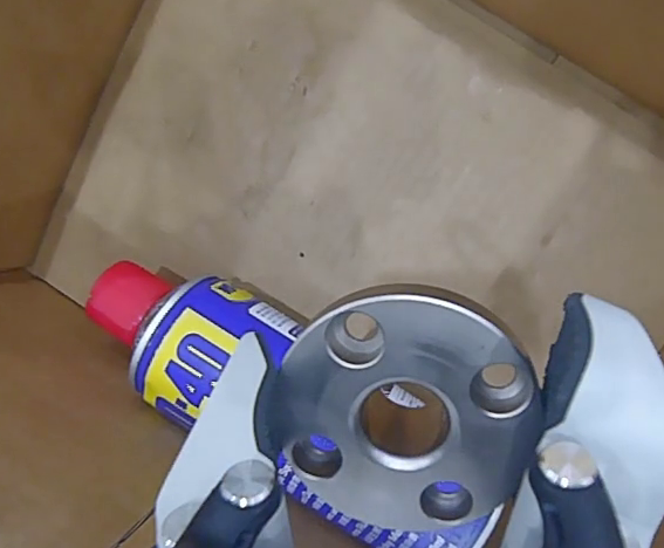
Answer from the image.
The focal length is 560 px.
From the lens, pixel (8, 461) is about 185 mm away.
Relative to the camera, pixel (661, 226) sits at a depth of 228 mm.
The z-distance from the camera to pixel (370, 240) is 264 mm.
From where the picture was taken, pixel (650, 513) is about 75 mm away.
The camera's distance to pixel (199, 74) comes out to 277 mm.
The vector from pixel (199, 74) to pixel (661, 226) has a length of 220 mm.
The camera's distance to pixel (264, 453) comes out to 94 mm.
